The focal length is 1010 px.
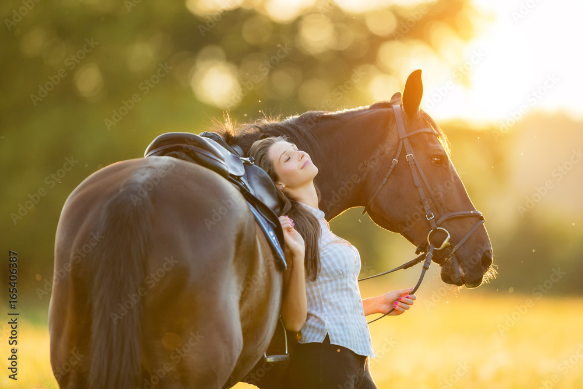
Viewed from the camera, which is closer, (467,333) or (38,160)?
(467,333)

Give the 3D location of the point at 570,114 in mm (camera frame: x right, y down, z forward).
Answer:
(14551, -4197, 52719)

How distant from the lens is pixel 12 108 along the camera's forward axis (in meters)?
28.4

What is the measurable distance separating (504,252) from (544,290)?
6.02 meters

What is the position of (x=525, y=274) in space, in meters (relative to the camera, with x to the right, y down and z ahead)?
(12.30, 4.23, 53.12)

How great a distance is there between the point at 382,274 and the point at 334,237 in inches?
54.8

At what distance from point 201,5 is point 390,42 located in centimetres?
1352

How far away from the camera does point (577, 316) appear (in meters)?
23.8

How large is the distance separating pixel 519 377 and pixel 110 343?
35.4ft

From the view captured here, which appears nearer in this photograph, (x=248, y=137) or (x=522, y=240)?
(x=248, y=137)

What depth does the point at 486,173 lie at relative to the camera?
45062 mm

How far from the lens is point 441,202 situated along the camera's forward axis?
24.1 feet

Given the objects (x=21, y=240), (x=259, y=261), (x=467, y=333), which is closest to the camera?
(x=259, y=261)

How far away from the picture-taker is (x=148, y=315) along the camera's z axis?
3.55m

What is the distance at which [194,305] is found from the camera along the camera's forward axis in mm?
3637

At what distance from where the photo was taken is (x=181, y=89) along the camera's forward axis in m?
32.5

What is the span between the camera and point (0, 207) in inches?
1078

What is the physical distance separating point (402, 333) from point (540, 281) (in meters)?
32.9

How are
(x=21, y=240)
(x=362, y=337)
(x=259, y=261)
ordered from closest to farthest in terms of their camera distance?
(x=259, y=261), (x=362, y=337), (x=21, y=240)

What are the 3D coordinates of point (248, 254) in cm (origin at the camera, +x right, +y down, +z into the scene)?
(-18, 25, 422)

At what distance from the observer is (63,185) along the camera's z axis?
28703mm

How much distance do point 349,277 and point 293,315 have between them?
537 millimetres

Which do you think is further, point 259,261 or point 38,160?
point 38,160
